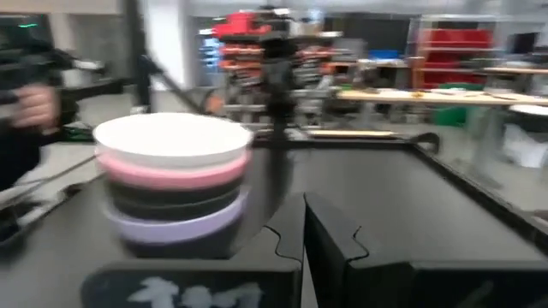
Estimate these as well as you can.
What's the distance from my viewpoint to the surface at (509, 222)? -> around 42.4 cm
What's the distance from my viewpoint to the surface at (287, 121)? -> around 75.0 cm
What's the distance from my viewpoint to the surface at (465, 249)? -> around 35.8 cm
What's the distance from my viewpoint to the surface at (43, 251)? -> around 36.0 cm
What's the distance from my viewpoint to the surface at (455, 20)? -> around 397.5 cm
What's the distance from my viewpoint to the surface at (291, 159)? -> around 67.4 cm
